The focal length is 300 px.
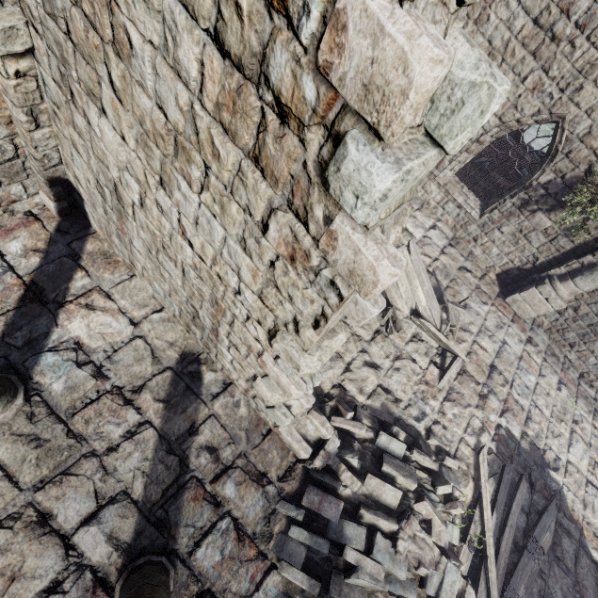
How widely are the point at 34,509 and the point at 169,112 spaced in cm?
542

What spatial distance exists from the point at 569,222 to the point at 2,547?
43.4ft

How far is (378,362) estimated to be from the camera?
747 cm

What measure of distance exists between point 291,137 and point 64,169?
518cm

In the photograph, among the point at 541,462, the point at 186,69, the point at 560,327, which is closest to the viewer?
the point at 186,69

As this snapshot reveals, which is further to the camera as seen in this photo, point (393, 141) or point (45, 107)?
point (45, 107)

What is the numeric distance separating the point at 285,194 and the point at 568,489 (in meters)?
11.4

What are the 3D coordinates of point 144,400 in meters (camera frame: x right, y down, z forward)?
(-2.66, 1.75, 5.19)

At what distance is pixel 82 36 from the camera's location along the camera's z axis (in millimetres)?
2753

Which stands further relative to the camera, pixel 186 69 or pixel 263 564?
pixel 263 564

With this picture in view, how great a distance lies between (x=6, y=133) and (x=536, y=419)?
44.4 ft

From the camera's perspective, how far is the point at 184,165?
2.75m

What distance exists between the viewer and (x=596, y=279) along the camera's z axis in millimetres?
8715

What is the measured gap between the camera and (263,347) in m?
3.90

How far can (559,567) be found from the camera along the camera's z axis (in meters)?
7.17

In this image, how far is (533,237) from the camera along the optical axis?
9662mm

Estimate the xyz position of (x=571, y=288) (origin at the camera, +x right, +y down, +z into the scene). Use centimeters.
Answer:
(833, -32, 923)

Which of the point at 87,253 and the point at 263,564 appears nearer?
the point at 263,564

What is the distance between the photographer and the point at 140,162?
325cm

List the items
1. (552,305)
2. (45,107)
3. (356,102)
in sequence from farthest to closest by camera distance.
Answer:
(552,305) → (45,107) → (356,102)

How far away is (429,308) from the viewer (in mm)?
8512

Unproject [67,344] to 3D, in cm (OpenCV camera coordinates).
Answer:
(-389, 76, 506)

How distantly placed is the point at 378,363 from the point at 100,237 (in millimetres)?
6656
